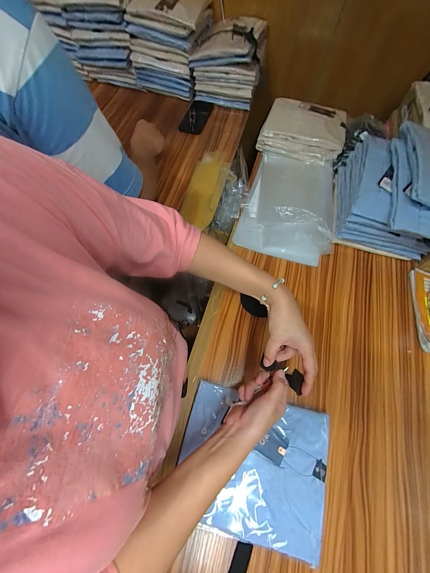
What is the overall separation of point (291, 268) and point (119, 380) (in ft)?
1.616

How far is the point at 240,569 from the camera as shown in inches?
14.33

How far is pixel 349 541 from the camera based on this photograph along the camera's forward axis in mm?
374

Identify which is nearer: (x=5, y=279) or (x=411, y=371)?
(x=5, y=279)

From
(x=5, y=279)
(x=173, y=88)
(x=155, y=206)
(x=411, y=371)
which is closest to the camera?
(x=5, y=279)

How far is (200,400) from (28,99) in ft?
1.604

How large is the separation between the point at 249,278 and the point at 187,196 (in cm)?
47.4

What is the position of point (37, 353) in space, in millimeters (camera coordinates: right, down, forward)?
(-121, 46, 160)

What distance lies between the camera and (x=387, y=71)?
1007mm

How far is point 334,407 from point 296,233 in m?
0.415

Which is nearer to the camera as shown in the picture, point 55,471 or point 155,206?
point 55,471

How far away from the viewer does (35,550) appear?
0.464 ft

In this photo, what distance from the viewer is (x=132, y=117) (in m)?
0.946

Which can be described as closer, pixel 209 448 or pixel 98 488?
pixel 98 488

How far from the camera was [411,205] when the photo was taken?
0.479 metres

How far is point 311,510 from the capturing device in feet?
1.226

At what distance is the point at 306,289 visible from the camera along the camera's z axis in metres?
0.576

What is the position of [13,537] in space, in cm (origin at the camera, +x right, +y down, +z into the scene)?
(-11.8, 14.8, 13.7)

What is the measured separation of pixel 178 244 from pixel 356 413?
18.65 inches

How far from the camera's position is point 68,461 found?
171 mm

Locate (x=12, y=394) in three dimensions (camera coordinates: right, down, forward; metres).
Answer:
(-0.128, 0.069, 0.149)

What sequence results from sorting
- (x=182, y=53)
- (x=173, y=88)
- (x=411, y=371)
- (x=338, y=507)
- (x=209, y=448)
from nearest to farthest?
(x=209, y=448), (x=338, y=507), (x=411, y=371), (x=182, y=53), (x=173, y=88)

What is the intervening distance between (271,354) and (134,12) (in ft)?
3.606
